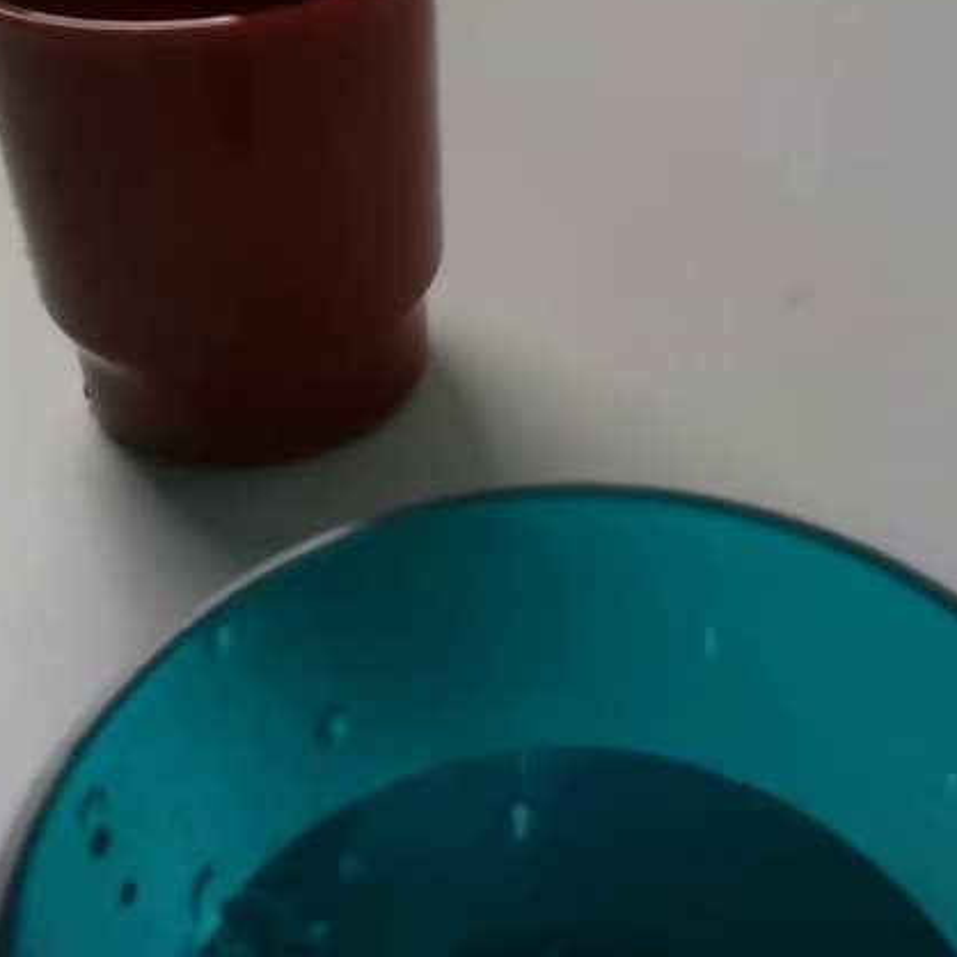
How far above or below the gripper's pointing line does the red cup @ 202,40 sit in the in-hand camera, in centimetres? Reply in plain English.
The TCP, moving up or down in the tool frame to center on the red cup @ 202,40, needs to go 4.5 cm up.
Operator question: is the red cup @ 202,40 on the right of the gripper? (yes/no)
No.
Ignoring left-right and up-down, how far ahead of the fingers along the gripper's axis is the blue cup @ 628,722, in centimetres? Reply in plain English.
The along-axis distance from the fingertips to the blue cup @ 628,722 works out to 0.6 cm.
how far forward must the claw go to be level with the red cup @ 202,40
Use centimetres. Reply in plain English.
The approach depth from the fingertips to the red cup @ 202,40 is about 11.1 cm.
Left or right of the gripper: the blue cup @ 628,722? Reply in plain English.
In this image, the blue cup @ 628,722 sits on the gripper's right.
